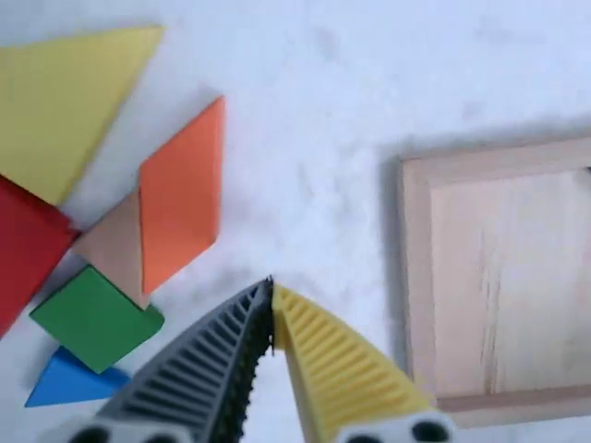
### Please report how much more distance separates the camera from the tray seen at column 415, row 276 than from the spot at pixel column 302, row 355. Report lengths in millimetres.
57

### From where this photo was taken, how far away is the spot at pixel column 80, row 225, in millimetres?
152

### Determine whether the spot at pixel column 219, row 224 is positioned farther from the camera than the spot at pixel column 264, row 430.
No

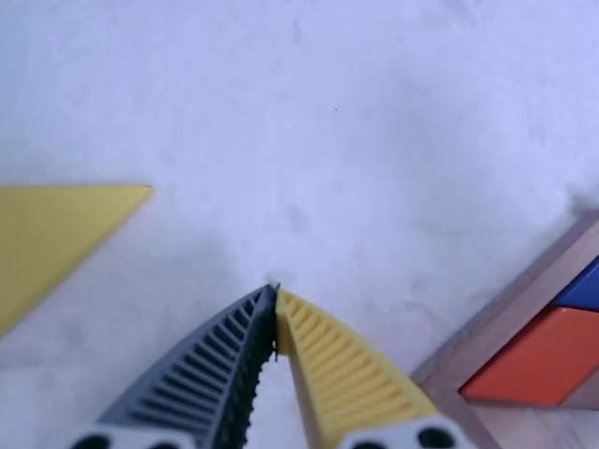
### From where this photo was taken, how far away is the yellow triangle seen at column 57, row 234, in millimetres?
135

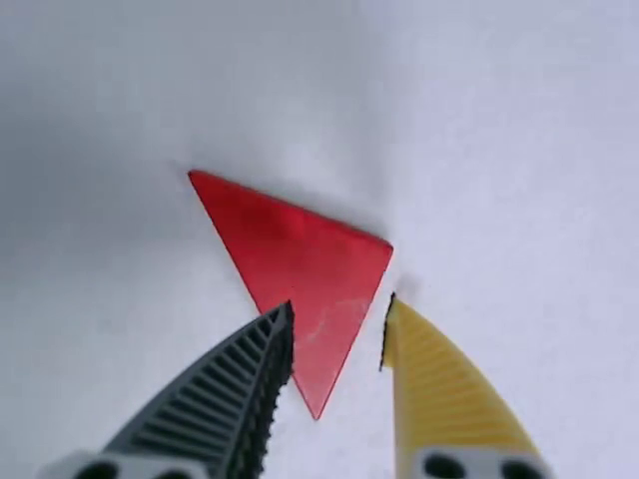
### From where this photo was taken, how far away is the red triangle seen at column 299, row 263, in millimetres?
157

